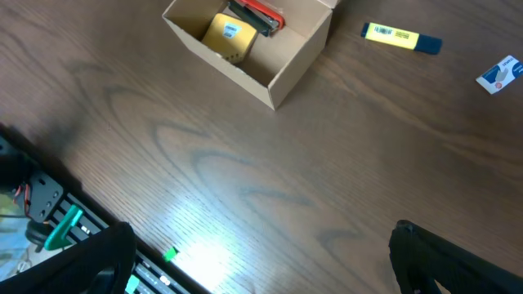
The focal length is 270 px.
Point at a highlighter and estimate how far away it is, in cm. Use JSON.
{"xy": [409, 40], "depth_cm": 40.1}
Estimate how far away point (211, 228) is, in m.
0.416
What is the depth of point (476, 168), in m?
0.376
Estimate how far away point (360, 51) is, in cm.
42.4
